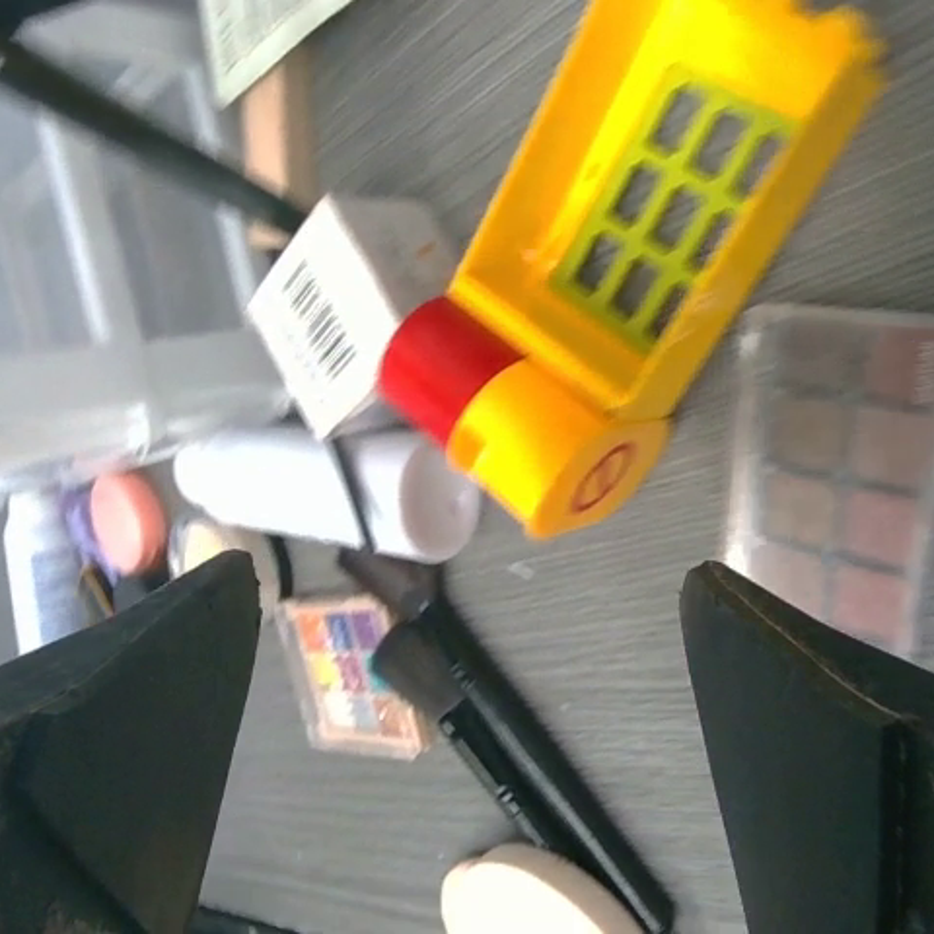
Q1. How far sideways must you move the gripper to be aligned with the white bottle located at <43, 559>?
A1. 259 millimeters to the left

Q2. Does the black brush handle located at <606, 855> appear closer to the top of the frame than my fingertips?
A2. no

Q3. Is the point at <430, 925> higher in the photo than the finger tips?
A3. no

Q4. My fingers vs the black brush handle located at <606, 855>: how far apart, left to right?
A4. 45 millimeters to the right

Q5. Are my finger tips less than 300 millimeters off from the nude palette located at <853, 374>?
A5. yes

